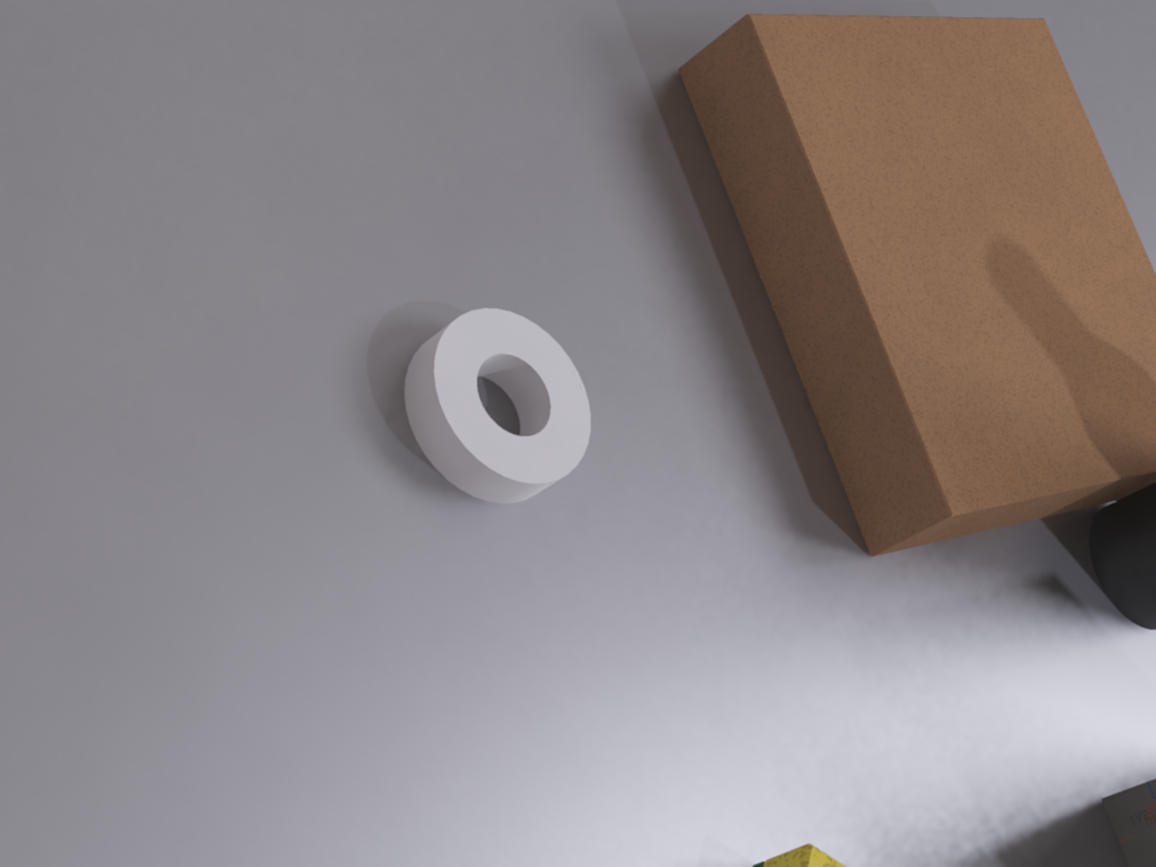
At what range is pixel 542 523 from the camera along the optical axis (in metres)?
0.826

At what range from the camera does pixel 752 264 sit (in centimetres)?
95.3

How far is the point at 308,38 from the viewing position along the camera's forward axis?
2.792ft

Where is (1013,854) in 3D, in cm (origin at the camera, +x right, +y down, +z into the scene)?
(17.1, 16.6, 90.8)

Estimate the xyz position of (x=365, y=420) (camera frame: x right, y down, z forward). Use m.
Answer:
(-0.073, -0.004, 0.796)

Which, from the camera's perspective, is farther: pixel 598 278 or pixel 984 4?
pixel 984 4

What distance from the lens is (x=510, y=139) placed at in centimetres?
89.5

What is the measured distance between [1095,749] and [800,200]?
261 millimetres

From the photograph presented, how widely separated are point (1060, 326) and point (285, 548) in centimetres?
39.0

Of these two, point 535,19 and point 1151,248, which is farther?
point 1151,248

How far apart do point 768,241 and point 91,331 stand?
12.40 inches

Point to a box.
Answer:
[939,263]

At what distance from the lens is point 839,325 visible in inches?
36.36

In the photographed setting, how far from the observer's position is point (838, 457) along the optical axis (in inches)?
36.68

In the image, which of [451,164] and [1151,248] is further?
[1151,248]

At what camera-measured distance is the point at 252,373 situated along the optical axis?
774mm

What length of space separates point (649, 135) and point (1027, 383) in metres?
0.187

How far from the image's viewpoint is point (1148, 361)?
40.04 inches
